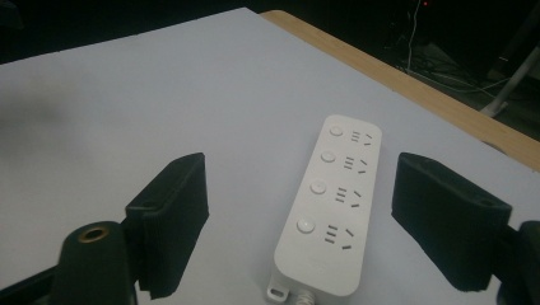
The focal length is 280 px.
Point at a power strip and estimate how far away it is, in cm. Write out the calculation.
Location: (321, 244)
Edges: (292, 205), (368, 221)
Size in the image = sqrt((368 - 292)**2 + (221 - 205)**2) = 78 px
Physical size ~ 6.7 cm
Depth = focal length * physical size / size in the image = 280 * 6.7 / 78 = 24.1 cm
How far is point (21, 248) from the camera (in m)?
0.24
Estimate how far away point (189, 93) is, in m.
0.41
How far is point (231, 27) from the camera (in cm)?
57.0
